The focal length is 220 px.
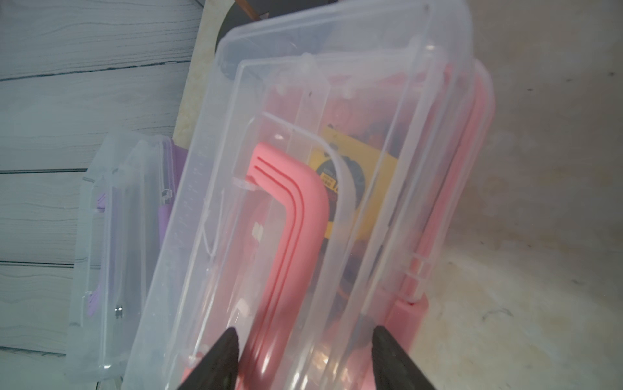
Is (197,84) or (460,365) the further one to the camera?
(197,84)

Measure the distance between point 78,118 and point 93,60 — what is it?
10.3 cm

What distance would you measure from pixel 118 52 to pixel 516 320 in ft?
2.12

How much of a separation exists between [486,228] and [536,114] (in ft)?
0.24

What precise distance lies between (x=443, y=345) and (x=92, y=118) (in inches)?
24.46

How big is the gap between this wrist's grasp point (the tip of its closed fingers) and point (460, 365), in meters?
0.13

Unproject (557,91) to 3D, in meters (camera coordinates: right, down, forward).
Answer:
(0.157, -0.064, 0.137)

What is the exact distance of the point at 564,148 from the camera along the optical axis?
132mm

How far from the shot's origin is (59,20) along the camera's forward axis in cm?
36.5

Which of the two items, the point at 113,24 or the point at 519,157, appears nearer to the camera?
the point at 519,157

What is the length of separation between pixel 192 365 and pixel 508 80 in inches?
11.44

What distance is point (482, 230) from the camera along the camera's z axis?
0.492 ft

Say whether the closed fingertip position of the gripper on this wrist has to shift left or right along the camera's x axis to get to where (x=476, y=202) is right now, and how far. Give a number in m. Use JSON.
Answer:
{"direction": "right", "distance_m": 0.119}

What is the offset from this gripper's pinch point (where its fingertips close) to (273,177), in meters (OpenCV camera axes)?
(-0.015, -0.060, -0.003)

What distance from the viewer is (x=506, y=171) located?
0.15 m

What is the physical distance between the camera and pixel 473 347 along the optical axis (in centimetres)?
14.5

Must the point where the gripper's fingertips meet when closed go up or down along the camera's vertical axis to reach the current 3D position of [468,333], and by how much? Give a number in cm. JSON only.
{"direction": "down", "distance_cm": 3.3}

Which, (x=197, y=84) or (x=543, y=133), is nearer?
(x=543, y=133)

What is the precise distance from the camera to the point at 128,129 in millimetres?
449

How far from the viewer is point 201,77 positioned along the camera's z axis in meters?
0.41

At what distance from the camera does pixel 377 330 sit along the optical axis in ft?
0.29

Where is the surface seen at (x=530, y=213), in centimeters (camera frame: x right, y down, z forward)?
(14.1, 0.7, 13.7)

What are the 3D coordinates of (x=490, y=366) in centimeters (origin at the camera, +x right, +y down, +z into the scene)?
(11.8, 9.9, 14.0)

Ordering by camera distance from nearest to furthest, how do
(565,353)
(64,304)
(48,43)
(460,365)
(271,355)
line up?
1. (271,355)
2. (565,353)
3. (460,365)
4. (48,43)
5. (64,304)

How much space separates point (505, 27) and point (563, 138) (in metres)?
0.08

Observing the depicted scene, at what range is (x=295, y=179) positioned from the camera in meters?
0.09

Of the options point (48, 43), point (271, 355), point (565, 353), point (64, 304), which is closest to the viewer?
point (271, 355)
